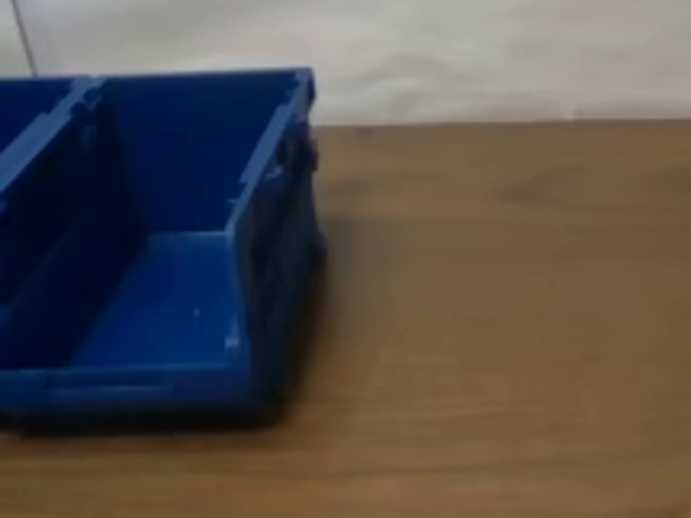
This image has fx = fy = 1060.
I need to know: is the point at <88, 513> over 19 cm from the camera?
A) No B) Yes
B) Yes
Give me the direct distance from the point at <551, 342> to the point at <689, 477>.
A) 2.4 cm B) 6.0 cm C) 3.8 cm D) 9.4 cm
D) 9.4 cm
Please tell me whether the point at <551, 342> or the point at <634, 445> is farther from the camera.
A) the point at <634, 445> B) the point at <551, 342>
B) the point at <551, 342>
What's the additional depth of the point at <36, 107> compared with the point at <670, 477>?
A) 7.3 cm B) 15.4 cm
B) 15.4 cm
